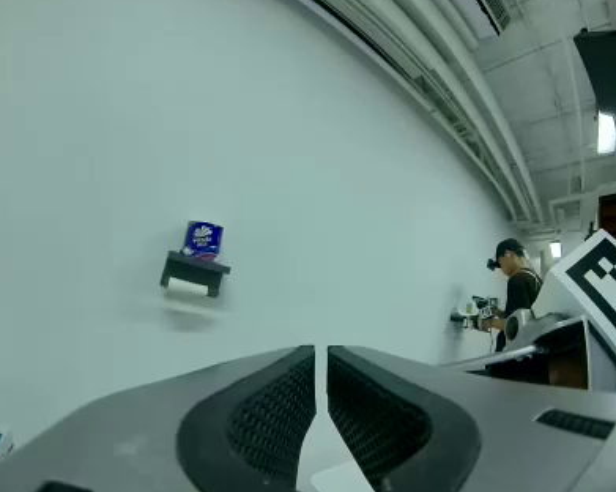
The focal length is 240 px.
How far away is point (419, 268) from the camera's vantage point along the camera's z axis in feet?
4.324

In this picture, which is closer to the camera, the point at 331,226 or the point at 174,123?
the point at 174,123

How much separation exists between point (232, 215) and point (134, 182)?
0.309 meters

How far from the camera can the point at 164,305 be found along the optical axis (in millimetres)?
615

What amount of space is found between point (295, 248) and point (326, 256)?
0.481 ft

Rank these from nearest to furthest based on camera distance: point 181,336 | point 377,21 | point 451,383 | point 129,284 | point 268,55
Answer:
point 451,383, point 129,284, point 181,336, point 268,55, point 377,21

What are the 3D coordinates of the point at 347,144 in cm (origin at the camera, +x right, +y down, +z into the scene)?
(18.6, -48.4, 106.0)

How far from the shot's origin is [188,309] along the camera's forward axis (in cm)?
65.1

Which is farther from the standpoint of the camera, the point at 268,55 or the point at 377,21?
the point at 377,21

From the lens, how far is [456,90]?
124.5 centimetres

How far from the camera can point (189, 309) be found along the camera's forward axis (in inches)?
25.74

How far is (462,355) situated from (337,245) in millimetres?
1613

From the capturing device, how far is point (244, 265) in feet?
2.486

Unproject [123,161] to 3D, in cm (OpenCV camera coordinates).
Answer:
(-52.8, -23.2, 56.1)

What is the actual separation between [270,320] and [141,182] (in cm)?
59.1

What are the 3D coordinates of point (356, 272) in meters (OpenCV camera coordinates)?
(0.213, 0.115, 1.026)

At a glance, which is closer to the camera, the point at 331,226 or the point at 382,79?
the point at 331,226

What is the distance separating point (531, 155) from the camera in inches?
74.42

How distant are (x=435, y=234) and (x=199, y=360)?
1495 millimetres

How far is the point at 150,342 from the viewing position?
1.909ft

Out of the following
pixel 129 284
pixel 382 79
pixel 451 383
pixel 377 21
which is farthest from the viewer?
pixel 382 79

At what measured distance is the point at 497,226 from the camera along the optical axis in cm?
245.5

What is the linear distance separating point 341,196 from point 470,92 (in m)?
1.455
